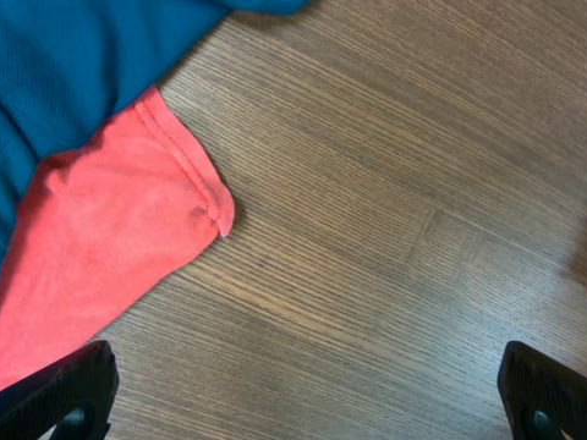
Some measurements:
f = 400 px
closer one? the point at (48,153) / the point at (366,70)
The point at (48,153).

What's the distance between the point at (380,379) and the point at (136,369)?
5 inches.

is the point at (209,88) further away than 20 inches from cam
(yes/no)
No.

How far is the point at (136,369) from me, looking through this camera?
8 inches.

